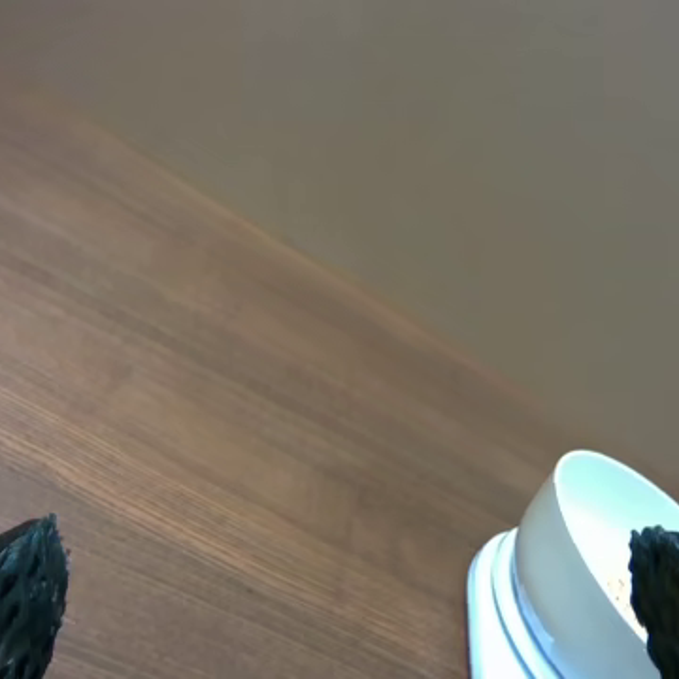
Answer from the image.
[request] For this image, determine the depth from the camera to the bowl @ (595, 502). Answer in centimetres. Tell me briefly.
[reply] 39.7 cm from the camera.
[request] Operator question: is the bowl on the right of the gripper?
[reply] yes
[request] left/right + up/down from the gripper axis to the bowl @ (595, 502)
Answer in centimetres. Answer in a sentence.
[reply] Move the gripper 15.0 cm to the right and 19.7 cm down.
